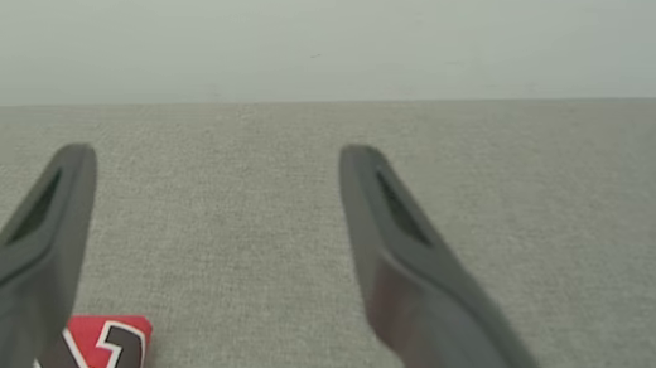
From where the picture was taken, pixel <567, 262> is about 323mm away.
From where the picture was taken, pixel <471, 248> is about 327mm away.
From where the picture was taken, pixel <210, 134> is about 434mm away.
From where the picture was taken, pixel <191, 130> is about 443mm away.
From where the picture was taken, pixel <213, 97> is about 668mm away.
From where the picture was taken, pixel <29, 110> is about 482mm away.
By my estimate, pixel <93, 44> is 631mm from the camera.
